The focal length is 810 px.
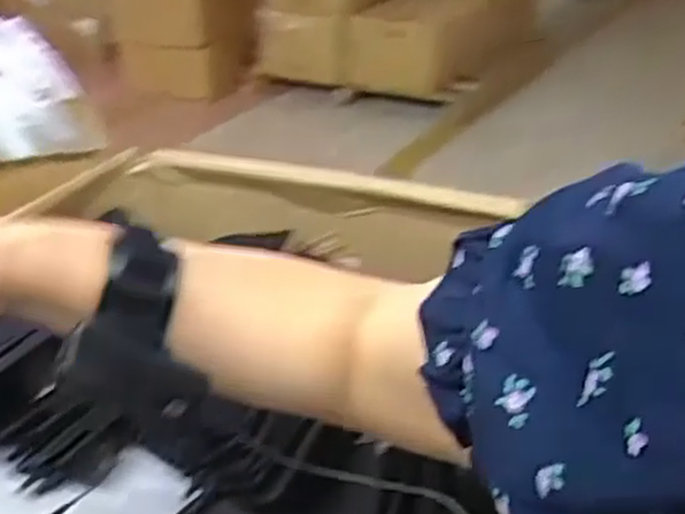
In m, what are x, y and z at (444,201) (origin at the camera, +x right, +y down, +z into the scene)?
(0.078, -0.043, 0.718)

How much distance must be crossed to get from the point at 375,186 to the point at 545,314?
477 mm

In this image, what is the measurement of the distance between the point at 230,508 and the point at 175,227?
37.2 centimetres

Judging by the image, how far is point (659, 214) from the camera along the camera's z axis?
0.257 meters

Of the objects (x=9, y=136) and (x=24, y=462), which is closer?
(x=24, y=462)

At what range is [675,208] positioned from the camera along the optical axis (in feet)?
0.825

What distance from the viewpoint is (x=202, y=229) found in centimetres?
81.6

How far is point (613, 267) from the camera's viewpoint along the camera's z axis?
0.255m

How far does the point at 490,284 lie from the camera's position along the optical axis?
308mm

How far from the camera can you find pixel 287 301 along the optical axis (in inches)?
15.56

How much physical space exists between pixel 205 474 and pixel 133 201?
36.4cm

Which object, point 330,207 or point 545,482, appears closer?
point 545,482

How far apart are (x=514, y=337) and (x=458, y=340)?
0.036 metres

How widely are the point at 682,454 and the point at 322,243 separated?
23.30 inches

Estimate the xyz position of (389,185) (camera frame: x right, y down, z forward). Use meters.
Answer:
(0.034, -0.059, 0.739)

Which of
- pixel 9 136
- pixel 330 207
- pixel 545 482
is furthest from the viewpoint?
pixel 9 136

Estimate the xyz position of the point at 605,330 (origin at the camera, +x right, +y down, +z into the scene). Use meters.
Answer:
(0.073, 0.023, 0.256)

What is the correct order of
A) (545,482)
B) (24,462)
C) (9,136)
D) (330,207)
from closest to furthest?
(545,482)
(24,462)
(330,207)
(9,136)

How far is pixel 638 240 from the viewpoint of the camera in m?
0.257

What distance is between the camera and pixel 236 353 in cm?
37.9

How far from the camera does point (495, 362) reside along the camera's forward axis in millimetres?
285

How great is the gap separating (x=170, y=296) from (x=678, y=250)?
22.1 cm
